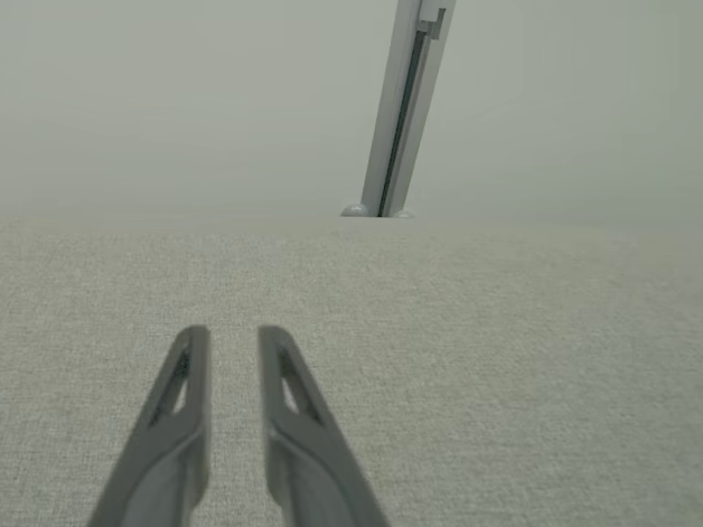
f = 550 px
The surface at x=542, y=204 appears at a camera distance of 88.5cm.
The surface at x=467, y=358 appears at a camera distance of 31.7cm.
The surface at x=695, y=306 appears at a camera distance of 41.3cm.
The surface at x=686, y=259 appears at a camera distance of 49.7cm.
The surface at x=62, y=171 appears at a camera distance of 72.5cm.
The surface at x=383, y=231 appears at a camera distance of 48.2cm.
